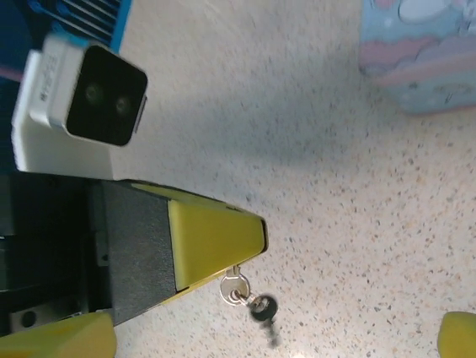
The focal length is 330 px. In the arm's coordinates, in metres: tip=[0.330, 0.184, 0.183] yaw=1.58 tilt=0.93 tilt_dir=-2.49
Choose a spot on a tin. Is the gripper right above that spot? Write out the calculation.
Tin: at (438, 51)
Going straight down, the gripper lands at: (434, 303)
Offset right in the picture ~ 0.036 m
Offset up in the picture ~ 0.131 m
Picture right, in the arm's axes = (cos(yaw), sin(yaw)) = (cos(1.58), sin(1.58)) = (-0.009, 1.000)
Picture up, in the arm's axes = (-sin(yaw), cos(yaw)) = (-1.000, -0.009)
Move = offset right * picture right + offset up * picture up = 0.036 * (-0.009, 1.000) + 0.131 * (-1.000, -0.009) = (-0.131, 0.035) m
Target = tip + move = (0.330, 0.184) + (-0.131, 0.035) = (0.199, 0.219) m
Distance to move = sqrt((-0.131)**2 + 0.035**2) = 0.136 m
Lined up (within 0.02 m)? 0.136 >= 0.02, so no
